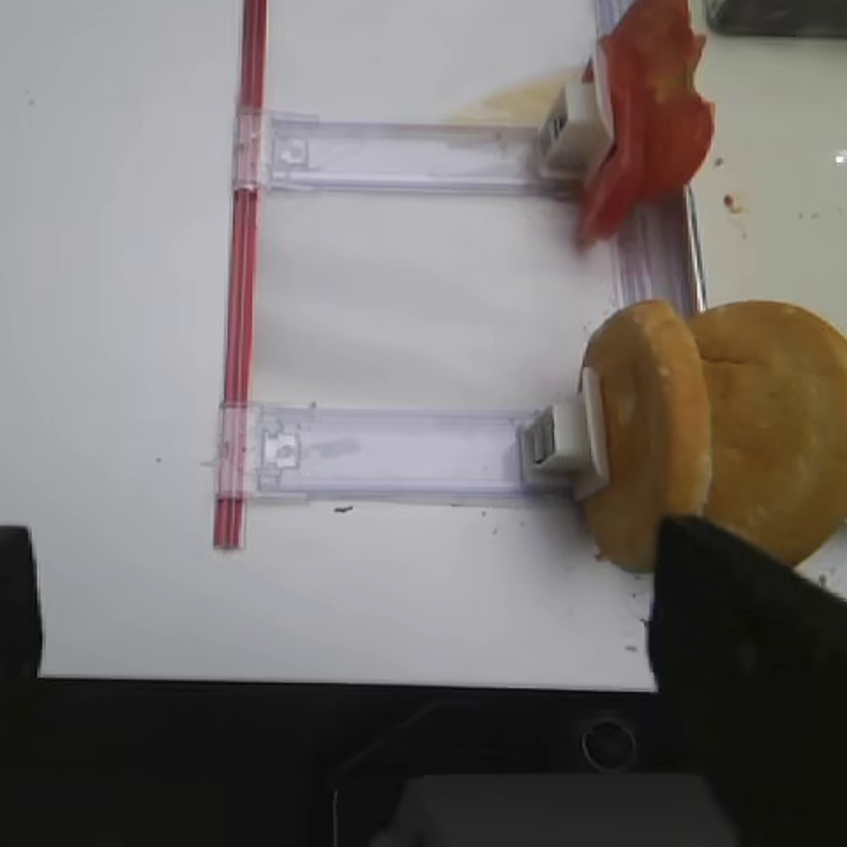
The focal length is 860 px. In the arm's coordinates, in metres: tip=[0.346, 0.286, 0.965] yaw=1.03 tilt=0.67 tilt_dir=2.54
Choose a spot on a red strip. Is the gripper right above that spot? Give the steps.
Red strip: at (254, 43)
Where the gripper would land: (313, 621)
Offset right in the picture ≈ -0.026 m
Offset up in the picture ≈ 0.257 m
Picture right, in the arm's axes = (cos(yaw), sin(yaw)) = (cos(1.03), sin(1.03)) = (0.515, 0.857)
Picture up, in the arm's axes = (-sin(yaw), cos(yaw)) = (-0.857, 0.515)
Move = offset right × picture right + offset up × picture up = -0.026 × (0.515, 0.857) + 0.257 × (-0.857, 0.515) = (-0.234, 0.110) m
New position = tip + move = (0.346, 0.286) + (-0.234, 0.110) = (0.112, 0.396) m
Distance to move = √((-0.234)² + 0.110²) = 0.259 m
Lined up (within 0.02 m)? 0.259 ≥ 0.02, so no
